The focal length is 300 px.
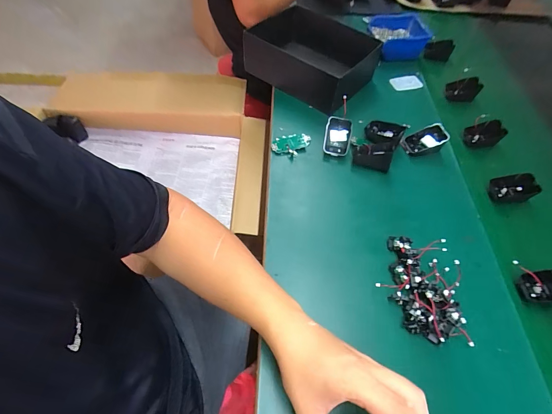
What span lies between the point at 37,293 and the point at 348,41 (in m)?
0.671

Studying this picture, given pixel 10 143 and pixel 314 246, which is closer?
pixel 10 143

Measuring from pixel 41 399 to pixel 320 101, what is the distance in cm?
58.8

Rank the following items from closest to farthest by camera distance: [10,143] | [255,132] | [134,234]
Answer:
[10,143], [134,234], [255,132]

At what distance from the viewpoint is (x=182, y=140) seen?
829 mm

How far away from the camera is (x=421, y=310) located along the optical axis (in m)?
0.375

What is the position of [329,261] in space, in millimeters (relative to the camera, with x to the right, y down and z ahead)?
(81, 82, 454)

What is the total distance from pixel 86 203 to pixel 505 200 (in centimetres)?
60.3

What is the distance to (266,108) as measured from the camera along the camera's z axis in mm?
1028

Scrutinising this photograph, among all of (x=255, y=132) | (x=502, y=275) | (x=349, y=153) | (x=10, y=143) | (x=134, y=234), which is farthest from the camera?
(x=255, y=132)

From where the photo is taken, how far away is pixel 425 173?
527 mm

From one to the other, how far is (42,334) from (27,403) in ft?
0.157

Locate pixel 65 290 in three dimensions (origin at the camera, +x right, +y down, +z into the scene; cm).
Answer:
(-18.5, 7.4, 27.7)

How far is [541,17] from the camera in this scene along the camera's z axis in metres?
0.843

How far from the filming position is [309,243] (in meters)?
0.467

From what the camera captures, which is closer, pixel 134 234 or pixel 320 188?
pixel 134 234

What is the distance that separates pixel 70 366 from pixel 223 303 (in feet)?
0.483

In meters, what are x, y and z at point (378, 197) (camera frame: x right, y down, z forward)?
(0.171, -0.016, 0.501)

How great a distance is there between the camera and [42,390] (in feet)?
0.803

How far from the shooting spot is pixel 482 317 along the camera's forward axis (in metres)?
0.397

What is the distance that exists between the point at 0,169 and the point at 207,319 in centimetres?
36.2

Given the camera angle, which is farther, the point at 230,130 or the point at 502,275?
the point at 230,130

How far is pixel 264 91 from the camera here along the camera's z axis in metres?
0.956
